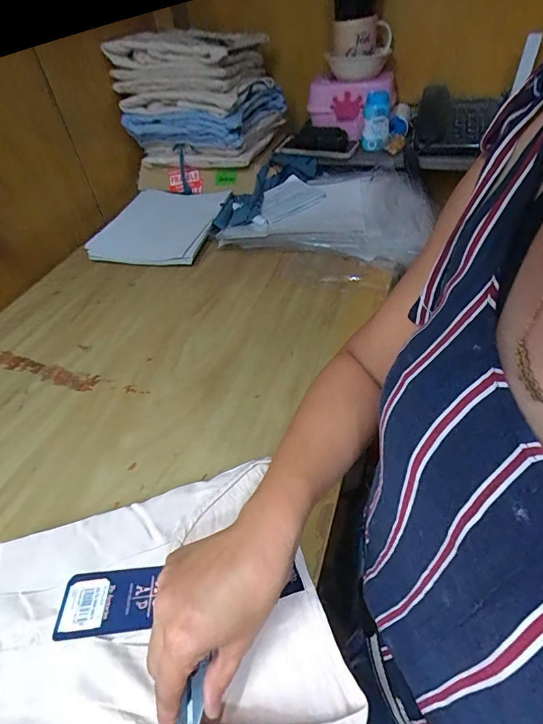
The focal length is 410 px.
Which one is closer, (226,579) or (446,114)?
(226,579)

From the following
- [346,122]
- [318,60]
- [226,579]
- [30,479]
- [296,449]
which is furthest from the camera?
[318,60]

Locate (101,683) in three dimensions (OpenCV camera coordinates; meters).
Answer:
(-0.114, 0.216, 0.275)

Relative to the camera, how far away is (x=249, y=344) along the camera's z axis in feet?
1.90

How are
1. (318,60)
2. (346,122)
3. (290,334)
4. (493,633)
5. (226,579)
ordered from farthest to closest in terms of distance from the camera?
(318,60)
(346,122)
(290,334)
(226,579)
(493,633)

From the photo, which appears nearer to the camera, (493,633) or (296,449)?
(493,633)

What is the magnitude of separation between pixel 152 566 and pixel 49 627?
0.270 feet

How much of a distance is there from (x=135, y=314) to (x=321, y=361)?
1.027 ft

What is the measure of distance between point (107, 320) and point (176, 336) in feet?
0.45

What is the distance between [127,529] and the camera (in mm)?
360

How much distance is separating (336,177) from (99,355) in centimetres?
60.5

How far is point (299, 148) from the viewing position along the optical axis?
0.89m

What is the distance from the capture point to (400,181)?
2.564ft

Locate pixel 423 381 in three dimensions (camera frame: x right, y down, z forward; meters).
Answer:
(0.084, 0.011, 0.226)

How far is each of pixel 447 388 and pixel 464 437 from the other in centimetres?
2.6

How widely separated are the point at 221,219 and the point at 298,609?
666 millimetres

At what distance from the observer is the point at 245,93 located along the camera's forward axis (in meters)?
0.83

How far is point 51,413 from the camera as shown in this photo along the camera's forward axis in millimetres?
517

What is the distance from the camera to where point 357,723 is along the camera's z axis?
25.4cm

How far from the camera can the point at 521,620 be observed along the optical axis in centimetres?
16.4

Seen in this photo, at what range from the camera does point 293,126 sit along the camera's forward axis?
0.97m

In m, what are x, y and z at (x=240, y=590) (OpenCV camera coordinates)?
(-0.018, 0.131, 0.234)

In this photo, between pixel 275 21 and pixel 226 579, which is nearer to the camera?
pixel 226 579
